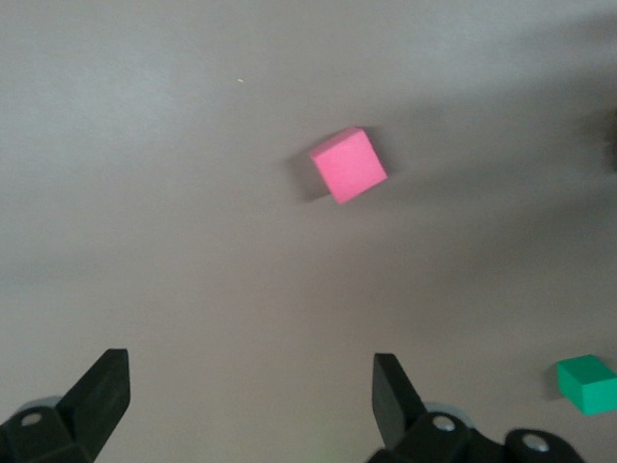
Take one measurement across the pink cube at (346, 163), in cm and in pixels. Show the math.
Actual size ~ 6.0 cm
Edges: (323, 177), (373, 149)
Size in the image = sqrt((373 - 323)**2 + (177 - 149)**2) = 57 px
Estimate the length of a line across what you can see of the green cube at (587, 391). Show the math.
Actual size ~ 7.7 cm
Edges: (587, 355), (587, 414)
Size in the image = 414 - 355 = 59 px
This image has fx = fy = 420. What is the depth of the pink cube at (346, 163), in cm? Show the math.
Depth = focal length * actual size / size in the image = 420 * 6.0 / 57 = 44.2 cm
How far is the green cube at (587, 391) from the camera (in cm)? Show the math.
Depth = focal length * actual size / size in the image = 420 * 7.7 / 59 = 54.8 cm
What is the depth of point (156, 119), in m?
0.487
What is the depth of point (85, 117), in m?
0.486
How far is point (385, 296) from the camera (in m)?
0.552
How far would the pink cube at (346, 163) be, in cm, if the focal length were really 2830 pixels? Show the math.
Depth = focal length * actual size / size in the image = 2830 * 6.0 / 57 = 297.9 cm
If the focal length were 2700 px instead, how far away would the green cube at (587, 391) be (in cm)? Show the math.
Depth = focal length * actual size / size in the image = 2700 * 7.7 / 59 = 352.4 cm
